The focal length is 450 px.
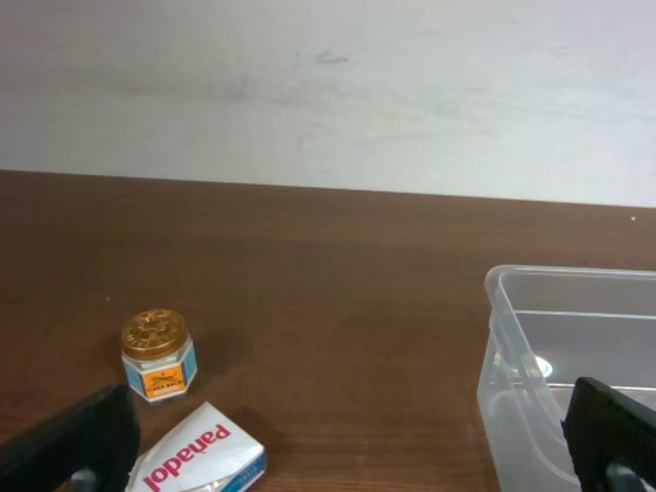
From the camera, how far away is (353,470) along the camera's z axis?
26.0 centimetres

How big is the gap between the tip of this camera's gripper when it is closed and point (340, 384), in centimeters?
23.3

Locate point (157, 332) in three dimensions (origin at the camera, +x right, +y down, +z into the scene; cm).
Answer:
(-10.6, 5.4, 28.4)

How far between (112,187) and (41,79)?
0.160 meters

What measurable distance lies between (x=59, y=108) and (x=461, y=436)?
0.625 meters

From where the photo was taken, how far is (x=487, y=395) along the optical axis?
288 mm

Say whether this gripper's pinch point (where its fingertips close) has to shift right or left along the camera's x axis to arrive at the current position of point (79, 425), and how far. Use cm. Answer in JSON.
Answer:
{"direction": "left", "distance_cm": 4.8}

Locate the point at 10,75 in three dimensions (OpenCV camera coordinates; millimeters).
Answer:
(-403, -217, 589)

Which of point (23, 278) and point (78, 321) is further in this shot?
point (23, 278)

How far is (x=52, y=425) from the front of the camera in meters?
0.076

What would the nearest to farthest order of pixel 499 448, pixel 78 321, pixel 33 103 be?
pixel 499 448
pixel 78 321
pixel 33 103

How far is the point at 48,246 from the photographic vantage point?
1.537 ft

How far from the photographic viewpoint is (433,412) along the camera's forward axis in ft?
0.979

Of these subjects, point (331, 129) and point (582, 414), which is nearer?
point (582, 414)

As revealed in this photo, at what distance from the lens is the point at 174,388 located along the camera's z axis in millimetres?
296

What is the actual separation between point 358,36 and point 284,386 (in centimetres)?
42.2

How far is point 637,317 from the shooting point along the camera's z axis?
27.7 centimetres

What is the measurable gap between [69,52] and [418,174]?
0.473m

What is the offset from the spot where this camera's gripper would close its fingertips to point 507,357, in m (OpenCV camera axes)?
(0.092, 0.026, 0.137)

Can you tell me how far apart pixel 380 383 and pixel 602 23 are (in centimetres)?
50.4

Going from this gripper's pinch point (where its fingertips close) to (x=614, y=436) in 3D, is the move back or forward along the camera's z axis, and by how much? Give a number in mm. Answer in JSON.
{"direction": "back", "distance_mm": 20}

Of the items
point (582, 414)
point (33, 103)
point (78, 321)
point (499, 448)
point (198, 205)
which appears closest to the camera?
point (582, 414)

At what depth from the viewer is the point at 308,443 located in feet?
0.903

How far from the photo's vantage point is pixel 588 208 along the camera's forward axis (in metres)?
0.609

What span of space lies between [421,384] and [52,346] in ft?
0.904

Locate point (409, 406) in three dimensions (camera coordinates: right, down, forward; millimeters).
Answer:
(57, 111, 303)

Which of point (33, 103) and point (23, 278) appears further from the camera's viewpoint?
point (33, 103)
